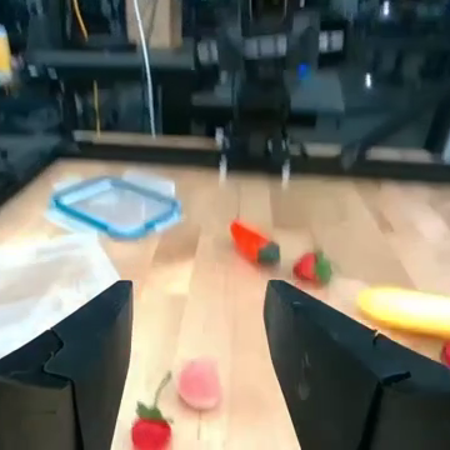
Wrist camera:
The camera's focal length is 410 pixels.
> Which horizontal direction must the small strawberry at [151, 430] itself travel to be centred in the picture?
right
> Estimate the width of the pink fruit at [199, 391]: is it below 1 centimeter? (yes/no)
No.
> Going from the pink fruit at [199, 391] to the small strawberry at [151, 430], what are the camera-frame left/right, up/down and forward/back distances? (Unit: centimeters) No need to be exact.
left 3 / down 2 / back 2
